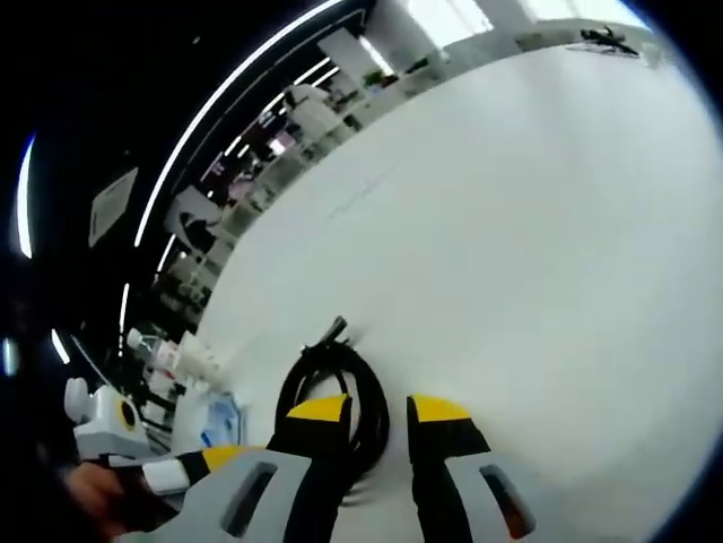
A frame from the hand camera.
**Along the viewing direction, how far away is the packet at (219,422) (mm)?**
206 millimetres.

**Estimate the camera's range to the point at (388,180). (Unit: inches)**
Looks like 12.4 inches.

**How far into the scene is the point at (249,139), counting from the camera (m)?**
Estimated at 2.356 metres.

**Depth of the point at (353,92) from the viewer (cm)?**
Estimated at 364.3 centimetres.

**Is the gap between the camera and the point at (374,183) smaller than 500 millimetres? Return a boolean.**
true

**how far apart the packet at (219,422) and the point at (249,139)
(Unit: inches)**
Just about 127.9 inches.

